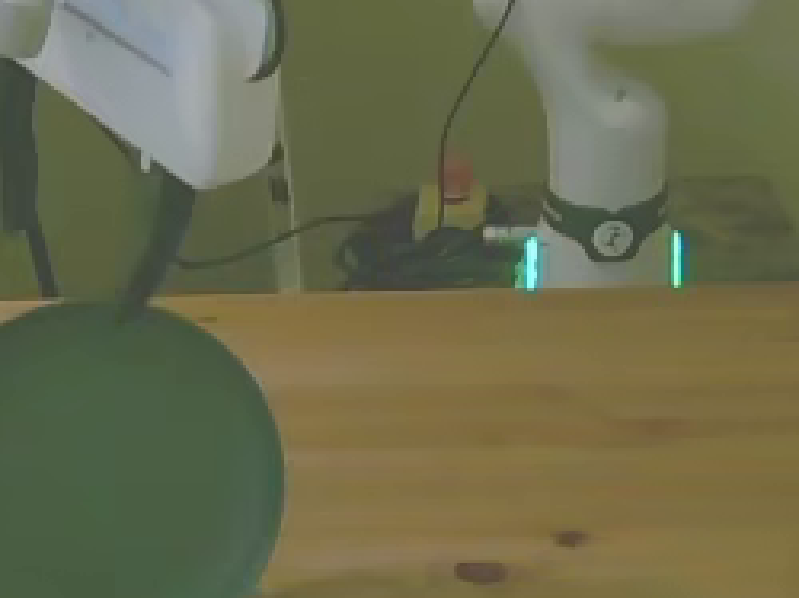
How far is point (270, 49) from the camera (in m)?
0.476
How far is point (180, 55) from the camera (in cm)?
46.6
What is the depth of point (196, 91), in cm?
46.7
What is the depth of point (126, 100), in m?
0.497
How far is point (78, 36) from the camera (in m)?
0.503
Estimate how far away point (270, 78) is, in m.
0.482
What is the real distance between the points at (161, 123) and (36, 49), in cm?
8.1
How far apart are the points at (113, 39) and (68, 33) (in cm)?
2.9
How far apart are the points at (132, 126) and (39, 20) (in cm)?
6.6
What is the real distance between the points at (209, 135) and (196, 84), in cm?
2.0
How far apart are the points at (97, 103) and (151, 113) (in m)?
0.035
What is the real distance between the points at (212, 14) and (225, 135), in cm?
4.7
